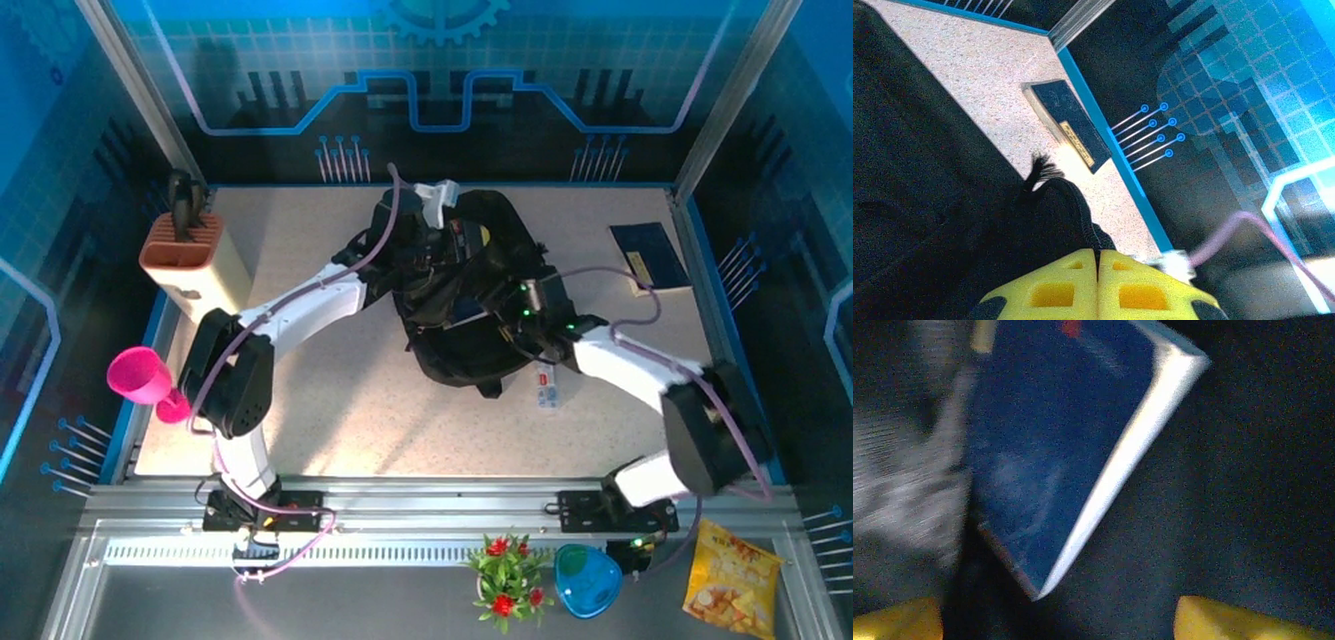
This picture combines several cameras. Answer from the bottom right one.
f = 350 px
Q: How far apart are the fingertips and the dark blue book at pixel x=1060, y=439, in cm?
A: 6.4 centimeters
